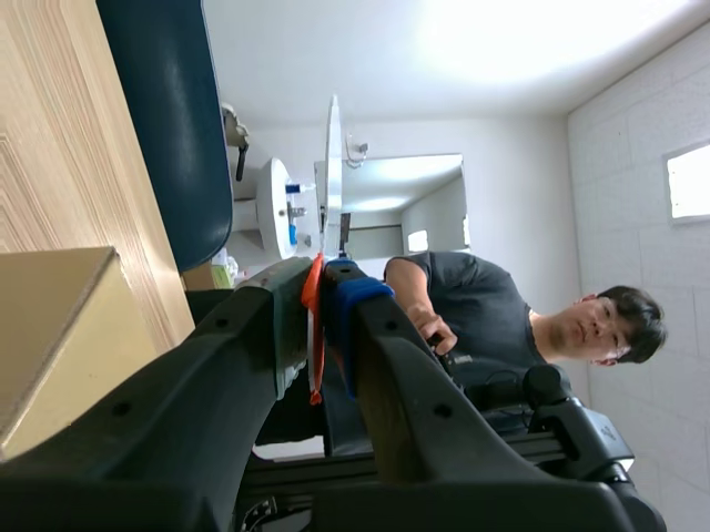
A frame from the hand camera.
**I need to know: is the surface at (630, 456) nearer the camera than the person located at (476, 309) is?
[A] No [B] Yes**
[B]

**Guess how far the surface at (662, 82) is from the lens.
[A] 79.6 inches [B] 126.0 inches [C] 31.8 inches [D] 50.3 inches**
[A]

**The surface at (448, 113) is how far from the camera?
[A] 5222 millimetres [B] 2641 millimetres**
[B]

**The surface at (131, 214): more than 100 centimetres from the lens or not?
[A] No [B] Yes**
[A]

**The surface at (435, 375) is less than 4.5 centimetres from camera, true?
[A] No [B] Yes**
[A]

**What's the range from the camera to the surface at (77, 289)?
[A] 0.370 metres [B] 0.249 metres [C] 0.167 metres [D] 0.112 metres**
[C]

